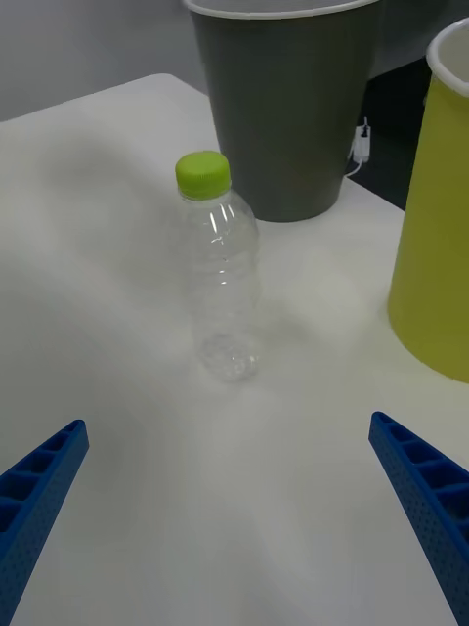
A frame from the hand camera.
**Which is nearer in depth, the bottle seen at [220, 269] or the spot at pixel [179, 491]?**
bottle seen at [220, 269]

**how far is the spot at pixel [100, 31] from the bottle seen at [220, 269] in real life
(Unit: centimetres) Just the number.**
171.8

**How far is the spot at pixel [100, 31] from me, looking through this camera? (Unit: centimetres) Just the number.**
148.1

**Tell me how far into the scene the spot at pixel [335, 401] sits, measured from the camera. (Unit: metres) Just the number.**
0.338

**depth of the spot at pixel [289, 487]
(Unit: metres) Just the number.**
0.295

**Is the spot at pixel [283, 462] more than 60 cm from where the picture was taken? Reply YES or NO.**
NO.

